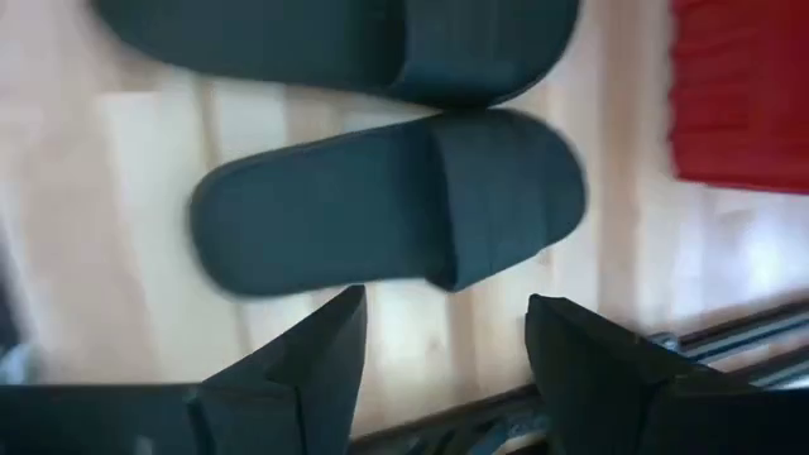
Along the approach axis only, how far from the fingertips to the black slide located at 434,197? Report lengths in centimetres. A rough figure will do. Answer in a sentence.
=> The black slide located at 434,197 is 12 centimetres ahead.
